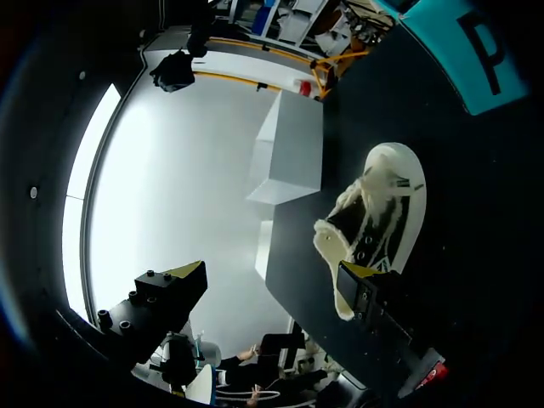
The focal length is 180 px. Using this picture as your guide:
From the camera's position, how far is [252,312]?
5.088 ft

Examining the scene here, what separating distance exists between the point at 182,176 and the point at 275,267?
1307 millimetres

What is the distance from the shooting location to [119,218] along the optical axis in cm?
130.0

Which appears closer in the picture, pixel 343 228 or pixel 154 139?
pixel 343 228

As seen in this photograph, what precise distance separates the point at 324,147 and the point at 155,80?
1580 millimetres

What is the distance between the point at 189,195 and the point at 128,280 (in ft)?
3.668

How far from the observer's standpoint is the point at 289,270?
0.542 m

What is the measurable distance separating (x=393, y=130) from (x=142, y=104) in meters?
2.347

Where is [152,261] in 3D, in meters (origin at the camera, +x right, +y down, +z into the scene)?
(-1.127, 0.569, 1.355)

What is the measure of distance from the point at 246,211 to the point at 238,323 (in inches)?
45.74

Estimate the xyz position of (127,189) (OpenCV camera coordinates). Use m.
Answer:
(-1.428, -0.119, 1.357)

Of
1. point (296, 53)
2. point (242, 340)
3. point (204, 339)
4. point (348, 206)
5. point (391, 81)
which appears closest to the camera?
point (348, 206)

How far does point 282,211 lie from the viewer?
27.86 inches

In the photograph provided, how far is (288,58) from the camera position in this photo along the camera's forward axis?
1.684 m

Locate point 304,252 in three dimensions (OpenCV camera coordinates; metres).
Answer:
(0.090, 0.139, 0.473)

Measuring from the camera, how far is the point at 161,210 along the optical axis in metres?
1.442

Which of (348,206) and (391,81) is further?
(391,81)

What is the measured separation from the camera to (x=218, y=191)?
5.263 ft

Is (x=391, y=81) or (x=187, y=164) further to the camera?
(x=187, y=164)

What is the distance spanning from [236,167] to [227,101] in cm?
79.0

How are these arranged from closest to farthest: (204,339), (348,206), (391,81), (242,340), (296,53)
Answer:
(348,206) < (391,81) < (204,339) < (242,340) < (296,53)

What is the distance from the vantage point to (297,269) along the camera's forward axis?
487mm

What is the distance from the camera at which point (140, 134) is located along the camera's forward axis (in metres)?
1.437
